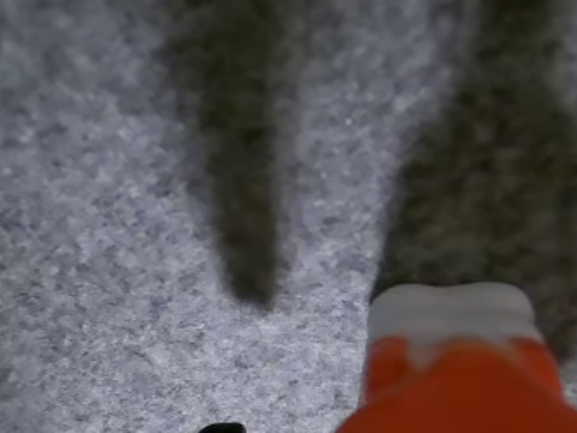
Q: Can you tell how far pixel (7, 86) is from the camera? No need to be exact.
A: 0.09 metres.
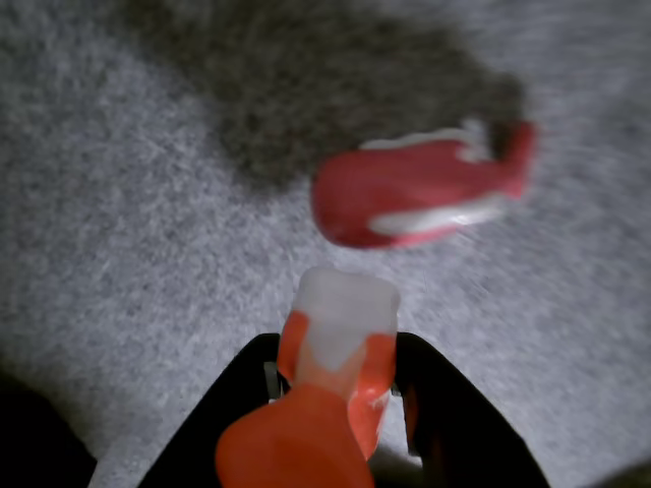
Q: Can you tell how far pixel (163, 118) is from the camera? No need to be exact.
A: 0.12 metres.
